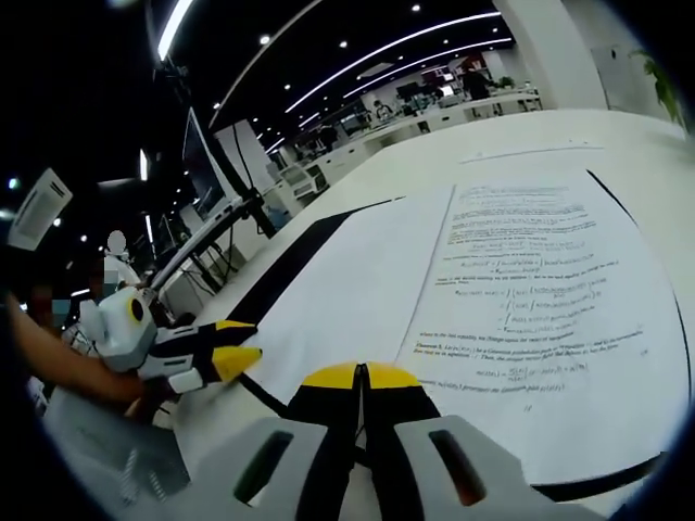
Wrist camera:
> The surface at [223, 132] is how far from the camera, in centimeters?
about 353.7 cm
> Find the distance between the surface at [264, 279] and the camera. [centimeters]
about 34.7 cm
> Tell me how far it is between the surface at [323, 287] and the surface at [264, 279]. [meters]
about 0.161 m
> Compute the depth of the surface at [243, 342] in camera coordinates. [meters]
about 0.222 m
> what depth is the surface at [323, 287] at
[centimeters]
about 23.2 cm
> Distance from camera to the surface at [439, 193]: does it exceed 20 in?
no
